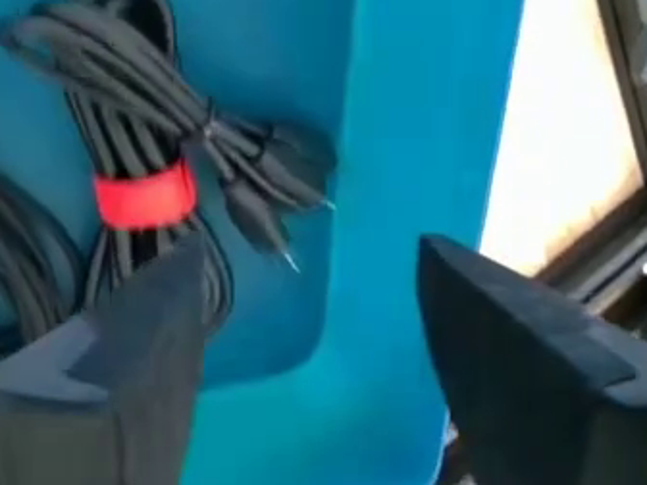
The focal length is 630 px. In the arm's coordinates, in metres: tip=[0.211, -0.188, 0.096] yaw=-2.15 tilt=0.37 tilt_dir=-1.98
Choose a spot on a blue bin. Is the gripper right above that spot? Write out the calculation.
Blue bin: at (422, 29)
Where the gripper would land: (201, 138)
Gap right in the image ~ 0.073 m
Gap up in the image ~ 0.029 m
Image right, in the arm's axes = (cos(yaw), sin(yaw)) = (cos(-2.15), sin(-2.15)) = (-0.547, -0.837)
Image up, in the arm's axes = (-sin(yaw), cos(yaw)) = (0.837, -0.547)
Move = gap right * image right + gap up * image up = 0.073 * (-0.547, -0.837) + 0.029 * (0.837, -0.547) = (-0.016, -0.077) m
New position = tip + move = (0.211, -0.188) + (-0.016, -0.077) = (0.195, -0.265) m
Length of the move = sqrt((-0.016)**2 + (-0.077)**2) = 0.079 m
Lined up (within 0.02 m)? 0.079 >= 0.02, so no
